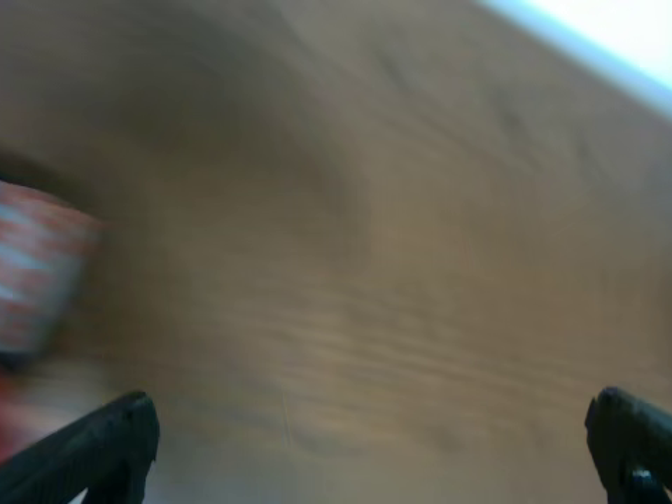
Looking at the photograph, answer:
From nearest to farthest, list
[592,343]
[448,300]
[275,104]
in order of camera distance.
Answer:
[275,104], [448,300], [592,343]

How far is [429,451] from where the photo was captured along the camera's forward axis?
27.2 centimetres

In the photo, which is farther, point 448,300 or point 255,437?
point 448,300

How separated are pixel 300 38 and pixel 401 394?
22.0cm

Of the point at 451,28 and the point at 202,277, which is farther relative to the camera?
the point at 451,28

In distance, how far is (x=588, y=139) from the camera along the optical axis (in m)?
0.378

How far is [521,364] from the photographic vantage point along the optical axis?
1.026 feet

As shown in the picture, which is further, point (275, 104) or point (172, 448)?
point (275, 104)

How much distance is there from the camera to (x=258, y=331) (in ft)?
0.786

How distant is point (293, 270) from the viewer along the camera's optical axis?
0.252 meters

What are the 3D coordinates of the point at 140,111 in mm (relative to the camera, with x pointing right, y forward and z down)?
(-95, 230, -69)

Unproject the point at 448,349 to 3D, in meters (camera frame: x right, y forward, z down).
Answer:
(0.073, 0.288, 0.063)

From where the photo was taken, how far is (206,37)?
24.8cm

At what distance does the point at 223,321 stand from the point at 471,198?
0.185 m

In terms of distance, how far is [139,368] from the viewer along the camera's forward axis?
8.47 inches

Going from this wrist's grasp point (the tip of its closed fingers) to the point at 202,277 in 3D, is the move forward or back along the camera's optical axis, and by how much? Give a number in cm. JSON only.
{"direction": "forward", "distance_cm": 13.7}

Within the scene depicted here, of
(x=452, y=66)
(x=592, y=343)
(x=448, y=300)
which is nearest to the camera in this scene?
(x=448, y=300)

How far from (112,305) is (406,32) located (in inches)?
9.73

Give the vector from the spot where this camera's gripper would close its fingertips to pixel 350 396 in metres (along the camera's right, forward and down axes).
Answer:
(0.001, 0.161, 0.048)

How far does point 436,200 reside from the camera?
11.76 inches

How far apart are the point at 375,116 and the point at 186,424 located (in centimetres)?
20.4

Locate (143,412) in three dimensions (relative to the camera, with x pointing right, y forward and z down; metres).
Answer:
(-0.038, 0.094, 0.032)

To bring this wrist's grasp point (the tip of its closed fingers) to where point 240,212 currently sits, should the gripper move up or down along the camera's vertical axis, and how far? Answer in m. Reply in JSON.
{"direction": "up", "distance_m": 0.055}

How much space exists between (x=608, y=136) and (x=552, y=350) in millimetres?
208

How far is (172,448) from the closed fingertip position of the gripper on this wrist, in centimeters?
15.7

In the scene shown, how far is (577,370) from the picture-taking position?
0.337 m
